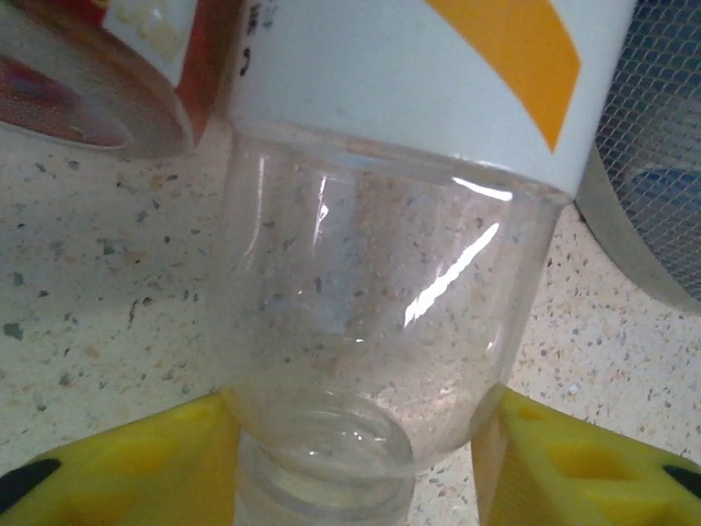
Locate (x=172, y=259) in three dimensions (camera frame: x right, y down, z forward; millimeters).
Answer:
(-45, -1, 107)

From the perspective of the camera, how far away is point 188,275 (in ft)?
0.35

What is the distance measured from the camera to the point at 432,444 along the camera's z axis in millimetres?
72

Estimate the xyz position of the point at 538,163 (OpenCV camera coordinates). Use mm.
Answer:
(27, -14, 62)

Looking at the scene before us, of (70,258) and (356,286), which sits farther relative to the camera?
(70,258)

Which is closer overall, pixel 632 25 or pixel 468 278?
pixel 468 278

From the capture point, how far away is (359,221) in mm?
60

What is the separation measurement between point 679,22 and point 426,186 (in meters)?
0.10

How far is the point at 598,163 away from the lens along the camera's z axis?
0.453 feet

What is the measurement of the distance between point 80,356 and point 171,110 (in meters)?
0.07

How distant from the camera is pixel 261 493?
3.25 inches

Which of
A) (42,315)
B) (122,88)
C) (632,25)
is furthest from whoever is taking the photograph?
(632,25)

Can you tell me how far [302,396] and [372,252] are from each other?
0.03 metres

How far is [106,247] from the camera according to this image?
0.10 meters

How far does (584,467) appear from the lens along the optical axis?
71 millimetres

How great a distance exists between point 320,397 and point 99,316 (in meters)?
0.06

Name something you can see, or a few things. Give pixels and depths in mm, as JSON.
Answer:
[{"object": "white-labelled bottle", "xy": [372, 296], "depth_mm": 63}]

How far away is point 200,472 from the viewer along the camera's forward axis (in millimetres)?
72
